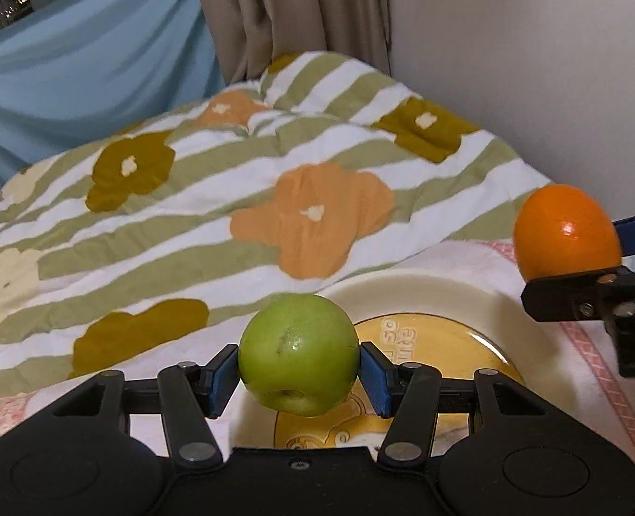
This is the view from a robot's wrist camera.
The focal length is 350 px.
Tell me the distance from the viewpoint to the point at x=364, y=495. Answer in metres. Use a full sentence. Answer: Relative to the camera, the point at x=364, y=495 sits at a depth of 0.049 metres.
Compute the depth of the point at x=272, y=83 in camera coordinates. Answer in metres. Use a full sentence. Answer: Relative to the camera, the point at x=272, y=83 sits at a depth of 0.962 metres.
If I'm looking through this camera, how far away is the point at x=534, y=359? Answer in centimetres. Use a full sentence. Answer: From where the picture was taken, the point at x=534, y=359 is about 18.4 centimetres away.
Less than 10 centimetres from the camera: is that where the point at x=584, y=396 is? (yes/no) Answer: no
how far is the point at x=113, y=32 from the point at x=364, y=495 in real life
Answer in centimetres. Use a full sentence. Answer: Between the point at x=364, y=495 and the point at x=113, y=32, the distance is 139.4 centimetres.
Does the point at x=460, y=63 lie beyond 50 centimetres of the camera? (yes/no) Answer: yes
